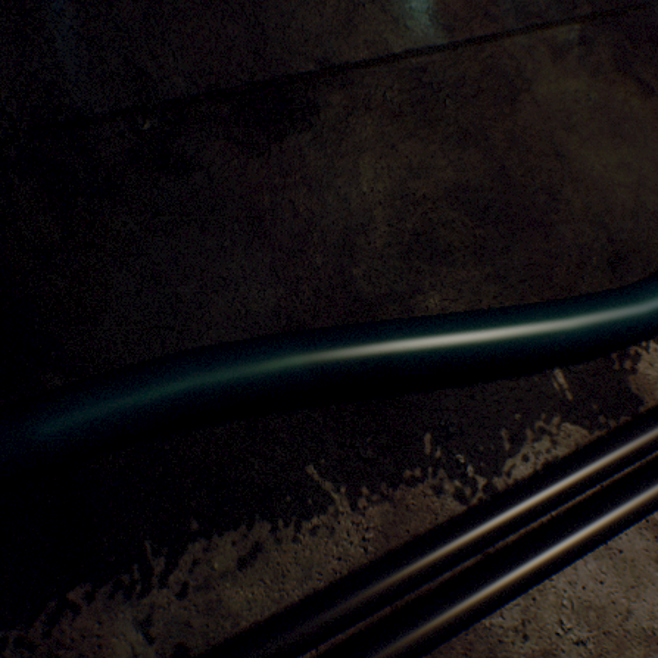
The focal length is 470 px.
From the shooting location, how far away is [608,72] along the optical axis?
1430 millimetres

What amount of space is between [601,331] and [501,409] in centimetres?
27

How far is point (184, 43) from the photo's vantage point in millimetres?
1032

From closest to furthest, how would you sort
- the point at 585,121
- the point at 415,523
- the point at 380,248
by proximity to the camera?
the point at 415,523 → the point at 380,248 → the point at 585,121

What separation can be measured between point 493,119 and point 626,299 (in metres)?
0.58

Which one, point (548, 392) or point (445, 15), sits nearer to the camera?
point (548, 392)

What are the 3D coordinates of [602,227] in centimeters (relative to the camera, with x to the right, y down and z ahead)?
(75, -29, 132)

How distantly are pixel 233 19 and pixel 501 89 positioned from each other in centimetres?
76

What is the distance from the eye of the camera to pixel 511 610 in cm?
104

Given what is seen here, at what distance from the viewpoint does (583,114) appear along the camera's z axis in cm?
138

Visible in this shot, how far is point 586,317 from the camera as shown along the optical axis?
41.6 inches

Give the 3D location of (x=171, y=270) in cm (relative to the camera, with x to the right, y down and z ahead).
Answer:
(-34, -13, 99)

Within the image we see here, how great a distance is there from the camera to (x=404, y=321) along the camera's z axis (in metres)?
1.00

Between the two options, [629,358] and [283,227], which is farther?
[629,358]

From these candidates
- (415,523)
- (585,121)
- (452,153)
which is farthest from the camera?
(585,121)

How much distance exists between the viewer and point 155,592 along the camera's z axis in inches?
34.9

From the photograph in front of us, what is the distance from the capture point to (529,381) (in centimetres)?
117

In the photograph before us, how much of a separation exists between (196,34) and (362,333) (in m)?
0.81

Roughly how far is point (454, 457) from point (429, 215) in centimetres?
57

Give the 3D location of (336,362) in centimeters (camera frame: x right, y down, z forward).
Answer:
(1, 6, 92)

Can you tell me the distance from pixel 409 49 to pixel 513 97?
0.33 m

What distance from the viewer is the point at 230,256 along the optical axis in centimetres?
103

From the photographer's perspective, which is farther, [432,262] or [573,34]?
[573,34]
